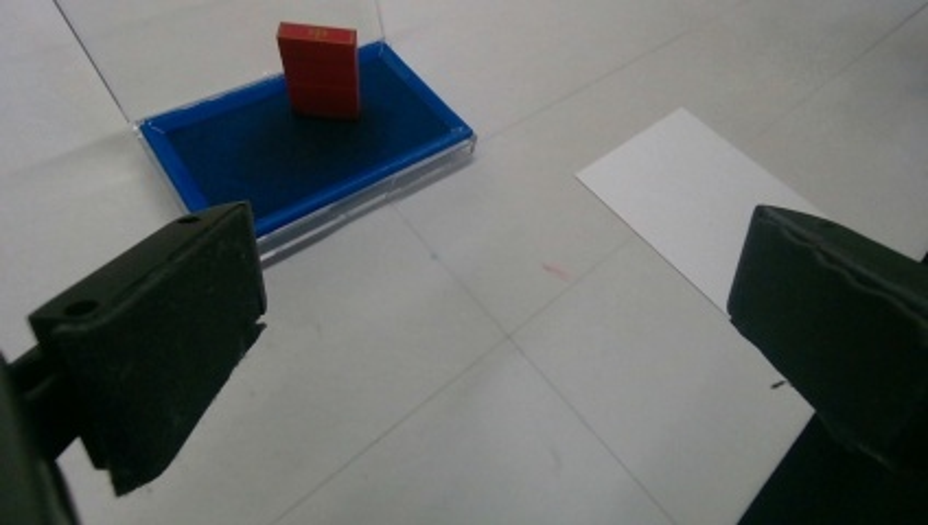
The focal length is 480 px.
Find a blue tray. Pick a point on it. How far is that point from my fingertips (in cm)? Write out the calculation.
Where the fingertips would meet: pixel (485, 242), depth ≈ 10.8 cm
Blue tray: pixel (239, 149), depth ≈ 21.6 cm
Ahead = object depth - fingertip depth = 21.6 - 10.8 = 10.8 cm
Right of the fingertips ≈ -10.7 cm
Down from the fingertips ≈ -4.7 cm
Straight-line distance = sqrt(ahead^2 + right^2 + down^2) = sqrt(10.8^2 + (-10.7)^2 + (-4.7)^2) = 15.9 cm
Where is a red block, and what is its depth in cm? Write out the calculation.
Location: (318, 49)
Edge pixels: (285, 70), (357, 70)
Size in the image = 357 - 285 = 72 px
Physical size ≈ 3.2 cm
Distance from the camera = focal length * physical size / size in the image = 480 * 3.2 / 72 = 21.3 cm
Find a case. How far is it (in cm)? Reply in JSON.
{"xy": [184, 55], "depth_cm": 26.3}
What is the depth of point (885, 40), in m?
0.382
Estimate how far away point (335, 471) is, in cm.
16.6
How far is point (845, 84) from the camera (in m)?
0.341
